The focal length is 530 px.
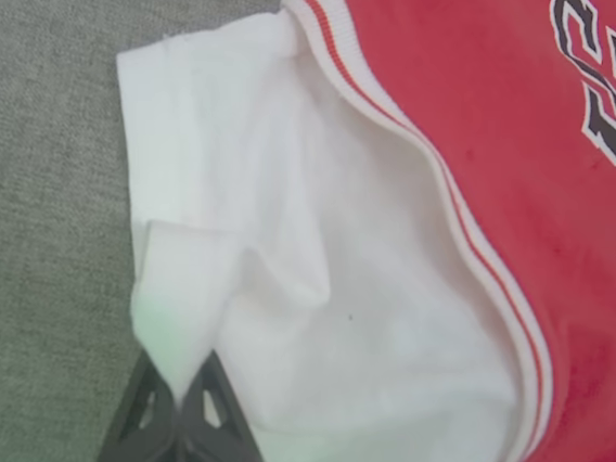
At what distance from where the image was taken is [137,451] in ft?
0.221

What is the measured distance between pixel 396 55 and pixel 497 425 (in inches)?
3.69

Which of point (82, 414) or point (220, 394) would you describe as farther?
point (82, 414)

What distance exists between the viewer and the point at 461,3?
0.167 meters

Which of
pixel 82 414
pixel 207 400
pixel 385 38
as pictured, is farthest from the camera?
pixel 385 38

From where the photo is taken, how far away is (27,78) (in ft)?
0.376

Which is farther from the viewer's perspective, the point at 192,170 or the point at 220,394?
the point at 192,170

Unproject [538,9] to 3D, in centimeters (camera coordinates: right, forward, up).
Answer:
(7.0, 18.9, 6.9)

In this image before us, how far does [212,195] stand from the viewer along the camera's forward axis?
0.120 metres

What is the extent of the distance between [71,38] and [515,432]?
13.6 centimetres

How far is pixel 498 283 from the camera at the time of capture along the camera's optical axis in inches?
5.22

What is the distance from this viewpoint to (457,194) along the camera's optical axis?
138 mm

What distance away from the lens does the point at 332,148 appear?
0.135m

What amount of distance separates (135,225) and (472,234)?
79mm

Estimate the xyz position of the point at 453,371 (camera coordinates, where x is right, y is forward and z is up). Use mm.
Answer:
(31, 124, -31)

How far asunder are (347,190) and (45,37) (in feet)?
0.265

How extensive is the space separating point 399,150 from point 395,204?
1.3 centimetres

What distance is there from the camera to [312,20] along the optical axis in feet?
0.438

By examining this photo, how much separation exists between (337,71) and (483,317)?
6.6 centimetres

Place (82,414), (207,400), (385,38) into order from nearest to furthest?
(207,400), (82,414), (385,38)

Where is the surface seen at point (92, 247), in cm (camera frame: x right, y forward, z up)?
(-4.8, 11.4, -0.4)

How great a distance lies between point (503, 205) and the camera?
6.25 inches

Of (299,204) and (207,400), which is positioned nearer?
(207,400)
